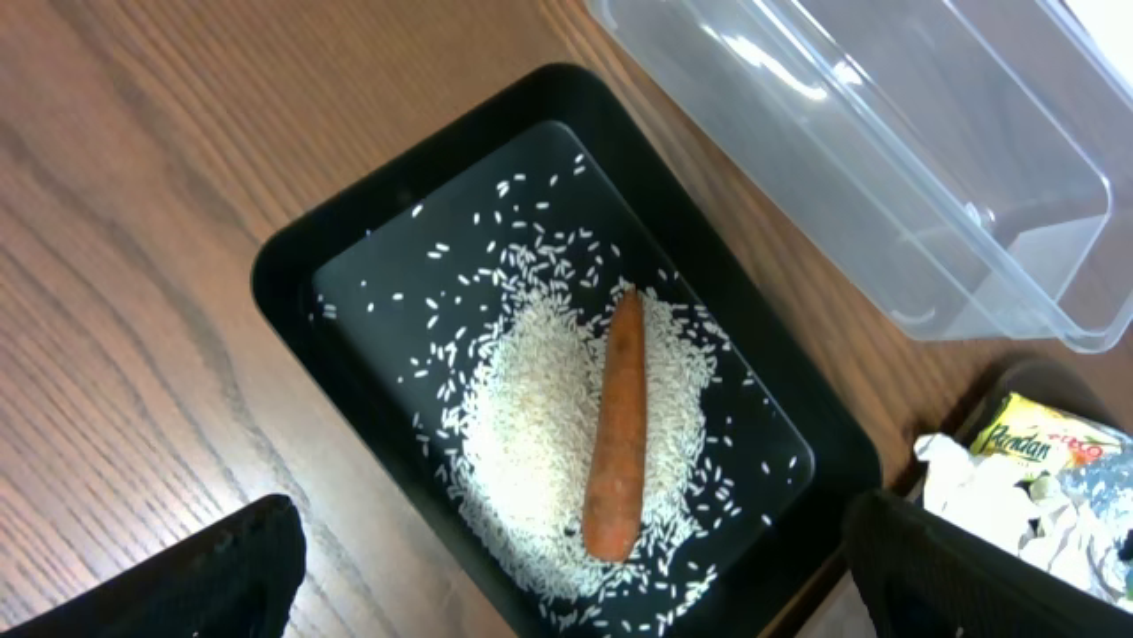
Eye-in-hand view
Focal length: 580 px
What is the maximum extent of the carrot (cm)? No need to be exact.
Best guess, 13 cm.
Let me know the depth of the black tray. Report lengths in cm. No need to be exact.
The depth is 27 cm.
